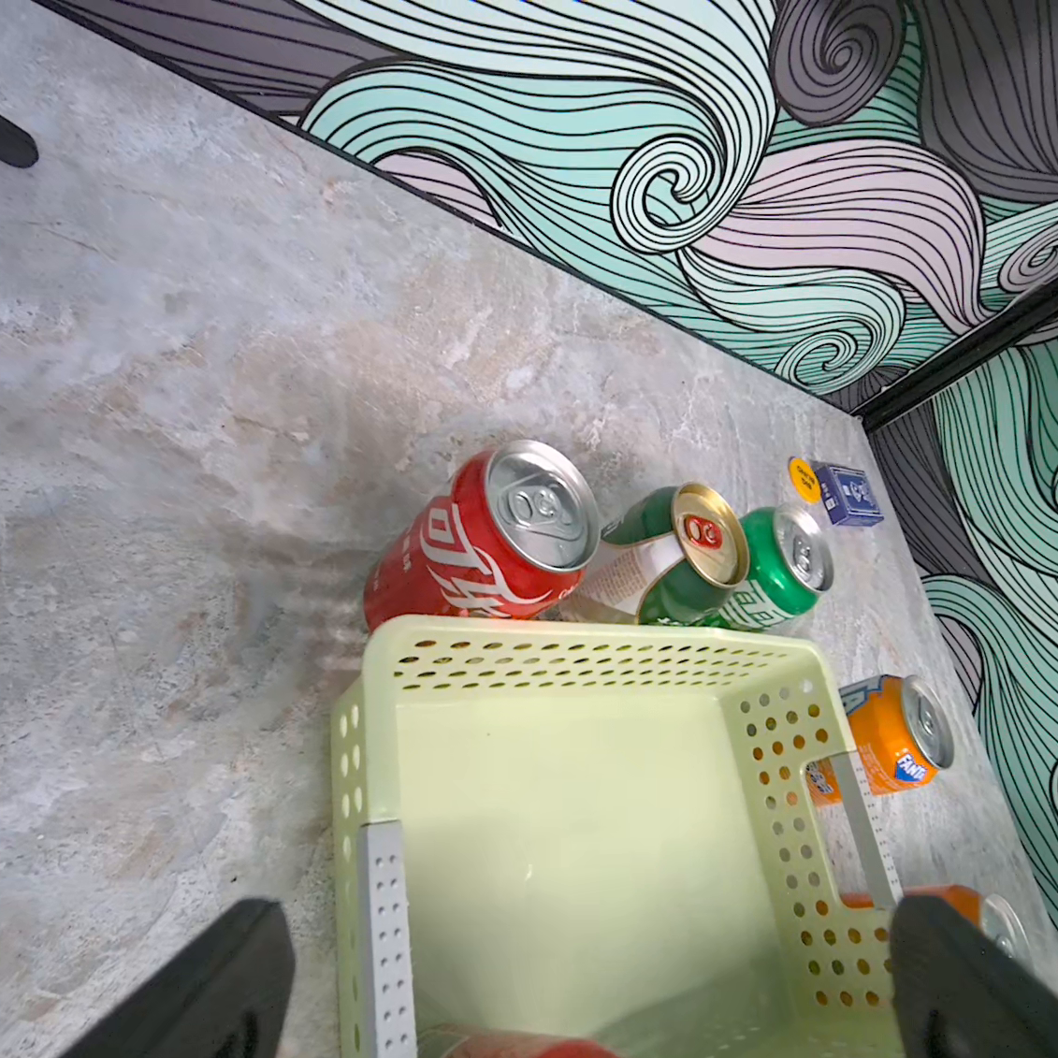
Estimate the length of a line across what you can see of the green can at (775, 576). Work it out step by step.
Actual size ≈ 7.6 cm
Opposite edges: (754, 630), (804, 507)
Size in pixels = sqrt((804 - 754)^2 + (630 - 507)^2) = 133 px
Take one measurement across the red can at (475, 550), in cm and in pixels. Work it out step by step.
Actual size ≈ 6.1 cm
Opposite edges: (426, 505), (542, 610)
Size in pixels = sqrt((542 - 426)^2 + (610 - 505)^2) = 156 px
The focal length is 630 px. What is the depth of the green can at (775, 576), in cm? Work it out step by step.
Distance from the camera = focal length * actual size / size in pixels = 630 * 7.6 / 133 = 36.0 cm
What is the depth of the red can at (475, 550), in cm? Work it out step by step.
Distance from the camera = focal length * actual size / size in pixels = 630 * 6.1 / 156 = 24.6 cm
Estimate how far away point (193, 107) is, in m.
0.358
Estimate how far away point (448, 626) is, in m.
0.236
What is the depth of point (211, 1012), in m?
0.076
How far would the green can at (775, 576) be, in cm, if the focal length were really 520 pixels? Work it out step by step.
Distance from the camera = focal length * actual size / size in pixels = 520 * 7.6 / 133 = 29.7 cm
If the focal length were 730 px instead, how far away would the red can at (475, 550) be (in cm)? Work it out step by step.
Distance from the camera = focal length * actual size / size in pixels = 730 * 6.1 / 156 = 28.5 cm
